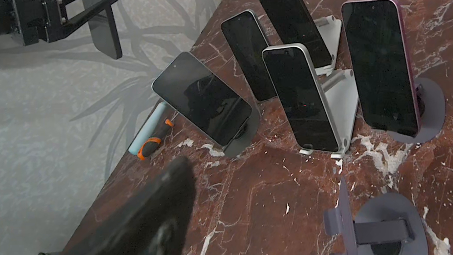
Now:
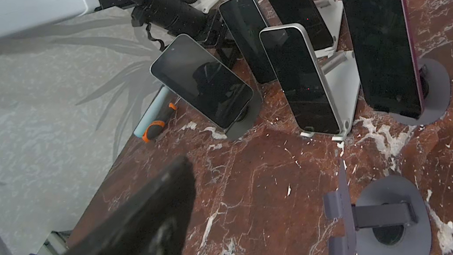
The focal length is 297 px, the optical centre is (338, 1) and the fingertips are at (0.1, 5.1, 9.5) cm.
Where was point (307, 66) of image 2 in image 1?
[305, 83]
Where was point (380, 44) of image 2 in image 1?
[375, 61]
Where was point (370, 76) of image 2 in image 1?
[368, 94]
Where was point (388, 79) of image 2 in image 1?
[386, 97]
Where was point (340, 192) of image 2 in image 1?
[340, 208]
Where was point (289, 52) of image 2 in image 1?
[289, 70]
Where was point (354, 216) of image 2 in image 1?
[355, 231]
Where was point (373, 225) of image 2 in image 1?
[372, 242]
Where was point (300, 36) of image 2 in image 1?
[301, 55]
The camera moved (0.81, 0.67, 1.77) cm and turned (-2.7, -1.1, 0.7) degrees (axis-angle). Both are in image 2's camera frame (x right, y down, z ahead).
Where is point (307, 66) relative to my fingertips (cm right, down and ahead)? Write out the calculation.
Match in image 1: (305, 83)
Lens distortion: small
With the camera's turn undone = (305, 83) rotated by (2.7, 1.1, -0.7) degrees = (312, 68)
Parallax in x = 312 − 307 = 5 px, too small to triangulate
Depth by eye ≈ 35.2 cm
Right of the camera ≈ -3.7 cm
Down from the camera ≈ 7.2 cm
From the fingertips = (right, down, depth) − fingertips = (-3.7, 7.2, 35.2) − (0.1, 5.1, 9.5) = (-3.8, 2.1, 25.7) cm
Between the fingers? no
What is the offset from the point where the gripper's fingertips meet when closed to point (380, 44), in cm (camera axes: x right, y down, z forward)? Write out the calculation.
Match in image 1: (375, 61)
Lens distortion: small
With the camera's turn undone = (375, 61) rotated by (2.7, 1.1, -0.7) degrees = (381, 46)
Parallax in y = 46 − 44 = 2 px, too small to triangulate
Depth by eye ≈ 30.8 cm
Right of the camera ≈ 4.4 cm
Down from the camera ≈ 4.2 cm
From the fingertips = (right, down, depth) − fingertips = (4.4, 4.2, 30.8) − (0.1, 5.1, 9.5) = (4.3, -0.9, 21.3) cm
Between the fingers? no
